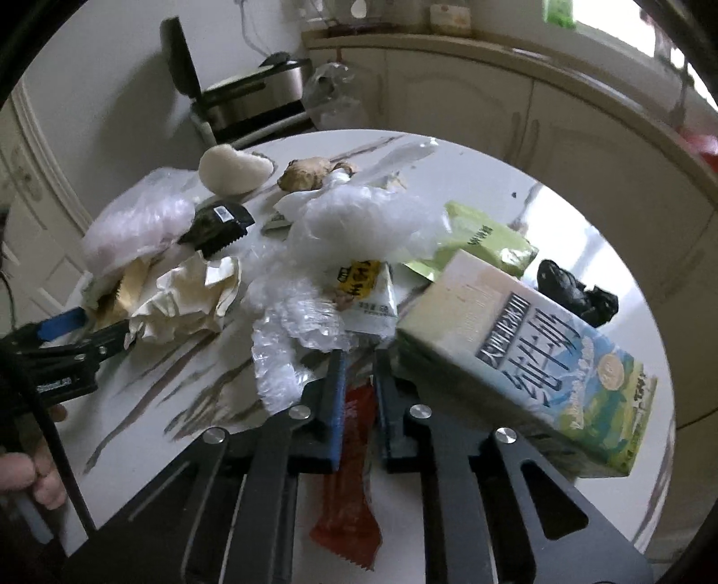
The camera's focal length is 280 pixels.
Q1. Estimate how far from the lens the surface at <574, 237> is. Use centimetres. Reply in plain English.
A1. The depth of the surface at <574, 237> is 16.7 cm.

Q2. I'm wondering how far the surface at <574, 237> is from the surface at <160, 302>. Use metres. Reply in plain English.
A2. The segment joining the surface at <160, 302> and the surface at <574, 237> has a length of 0.285 m.

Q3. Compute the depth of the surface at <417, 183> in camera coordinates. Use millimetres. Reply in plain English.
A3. The z-distance from the camera to the surface at <417, 183> is 216 mm.

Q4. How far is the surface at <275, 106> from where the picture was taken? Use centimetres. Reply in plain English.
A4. The range from the camera to the surface at <275, 106> is 65.1 cm.

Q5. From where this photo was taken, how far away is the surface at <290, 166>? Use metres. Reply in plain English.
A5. The camera sees the surface at <290, 166> at a depth of 0.208 m.

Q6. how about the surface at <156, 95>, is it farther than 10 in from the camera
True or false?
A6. true

